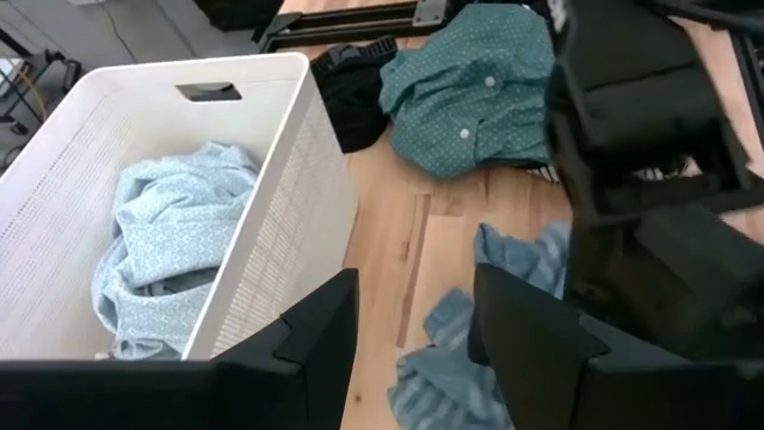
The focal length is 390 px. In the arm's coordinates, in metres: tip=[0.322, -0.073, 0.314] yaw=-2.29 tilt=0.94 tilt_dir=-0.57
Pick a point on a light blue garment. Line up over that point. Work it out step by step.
Light blue garment: at (182, 197)
Where the gripper would land: (459, 408)
Error right in the image ≈ -0.258 m
Error up in the image ≈ 0.189 m
Image right, in the arm's axes = (cos(yaw), sin(yaw)) = (cos(-2.29), sin(-2.29)) = (-0.659, -0.752)
Image up, in the arm's axes = (-sin(yaw), cos(yaw)) = (0.752, -0.659)
Move = error right * image right + error up * image up = -0.258 * (-0.659, -0.752) + 0.189 * (0.752, -0.659) = (0.312, 0.069) m
Target = tip + move = (0.322, -0.073) + (0.312, 0.069) = (0.634, -0.004) m
Distance to move = sqrt(0.312^2 + 0.069^2) = 0.320 m
Already lined up (within 0.02 m)? 0.320 >= 0.02, so no
